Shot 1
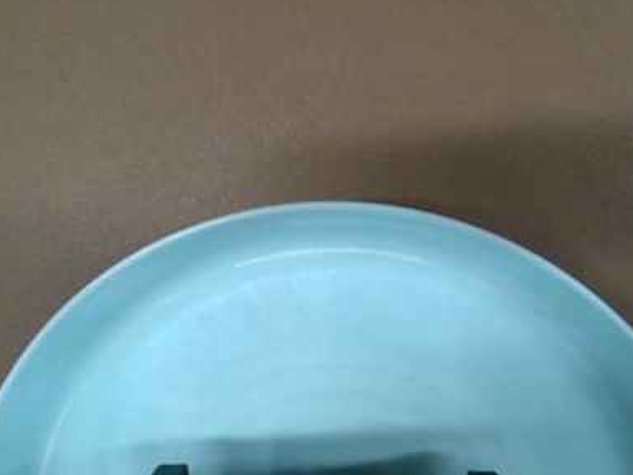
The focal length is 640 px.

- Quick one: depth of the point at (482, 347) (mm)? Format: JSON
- {"answer_mm": 149}
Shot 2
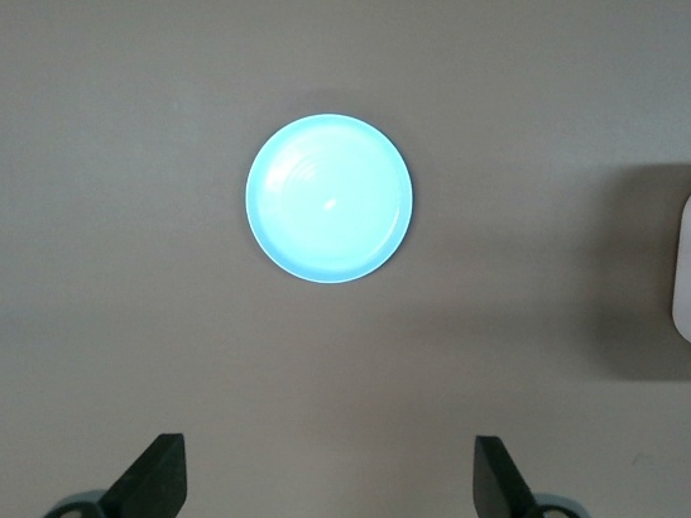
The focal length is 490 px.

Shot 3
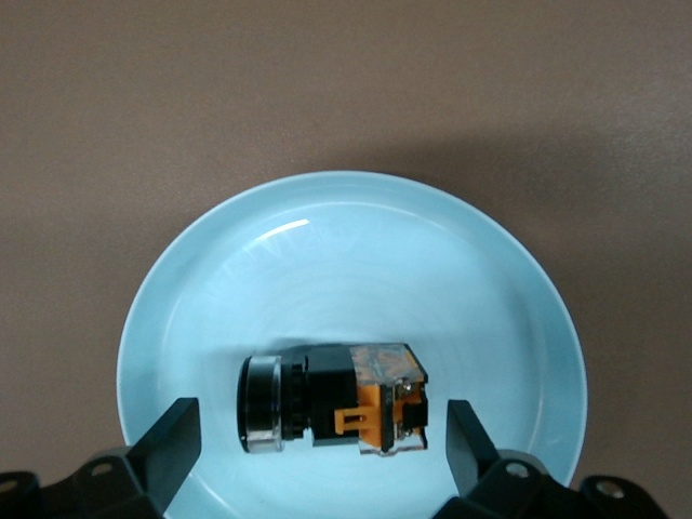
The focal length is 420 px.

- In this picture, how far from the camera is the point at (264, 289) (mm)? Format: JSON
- {"answer_mm": 171}
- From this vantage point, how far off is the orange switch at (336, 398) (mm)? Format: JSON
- {"answer_mm": 146}
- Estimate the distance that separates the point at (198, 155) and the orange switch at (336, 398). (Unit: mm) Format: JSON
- {"answer_mm": 110}
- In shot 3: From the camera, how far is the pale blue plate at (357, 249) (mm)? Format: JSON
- {"answer_mm": 165}
